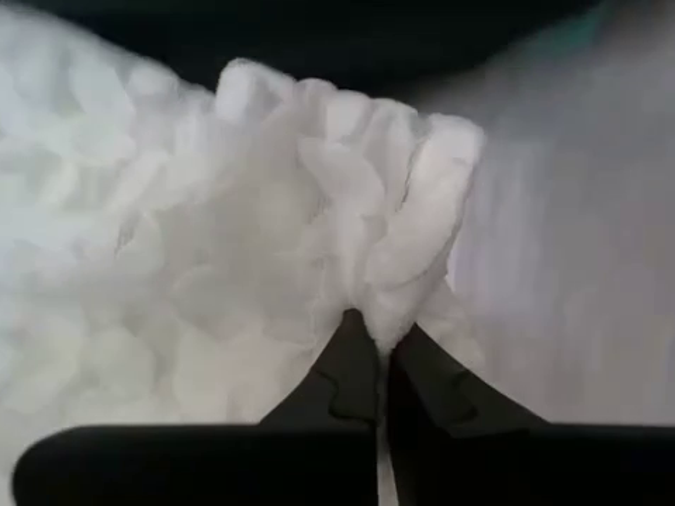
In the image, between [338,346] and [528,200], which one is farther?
[528,200]

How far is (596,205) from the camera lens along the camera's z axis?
0.470 feet

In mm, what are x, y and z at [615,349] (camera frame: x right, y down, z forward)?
(85, 29, 140)

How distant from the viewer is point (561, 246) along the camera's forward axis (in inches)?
5.58

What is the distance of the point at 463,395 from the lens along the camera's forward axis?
2.59 inches

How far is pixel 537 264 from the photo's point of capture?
5.56 inches

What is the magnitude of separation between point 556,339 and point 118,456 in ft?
0.442

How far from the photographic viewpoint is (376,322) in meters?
0.096

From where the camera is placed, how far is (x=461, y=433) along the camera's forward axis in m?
0.056

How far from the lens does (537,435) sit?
0.038m

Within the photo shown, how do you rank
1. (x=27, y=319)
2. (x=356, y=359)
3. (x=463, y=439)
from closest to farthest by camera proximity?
(x=463, y=439) < (x=356, y=359) < (x=27, y=319)

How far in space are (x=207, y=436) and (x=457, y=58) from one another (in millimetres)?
139

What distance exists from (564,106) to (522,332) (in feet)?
0.240

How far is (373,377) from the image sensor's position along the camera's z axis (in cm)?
7.2

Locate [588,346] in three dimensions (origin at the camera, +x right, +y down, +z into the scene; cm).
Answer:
(7.6, 2.9, 14.0)

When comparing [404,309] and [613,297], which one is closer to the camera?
[404,309]

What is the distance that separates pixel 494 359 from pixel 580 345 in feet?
0.086
